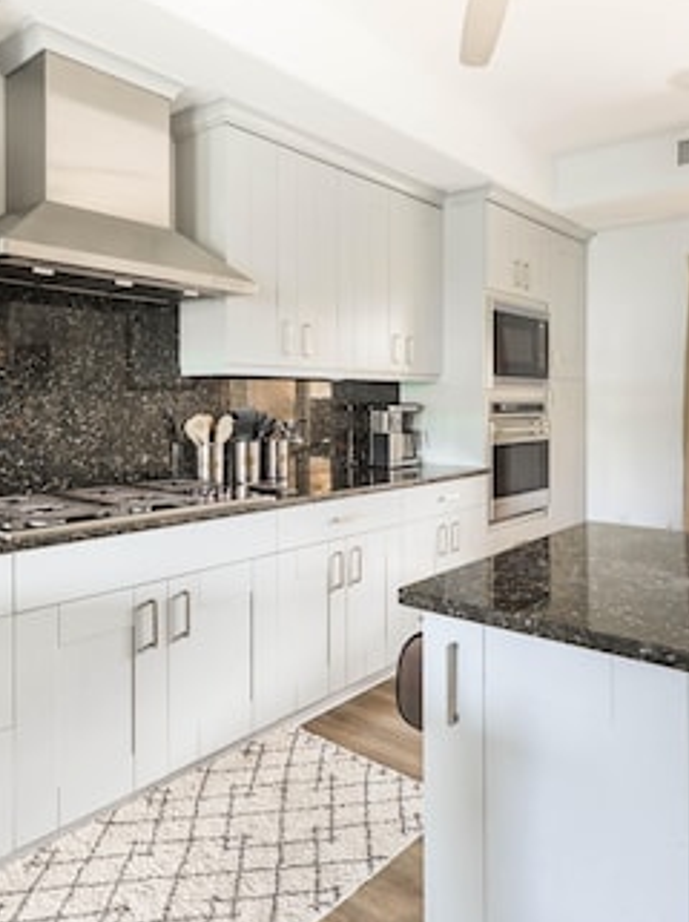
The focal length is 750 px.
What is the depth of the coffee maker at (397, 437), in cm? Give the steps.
Edges: (387, 404), (387, 480)
True size ≈ 38.7 cm
Apparent size = 480 − 404 = 76 px
Distance = focal length × true size ÷ apparent size = 750 × 38.7 ÷ 76 = 381.9 cm
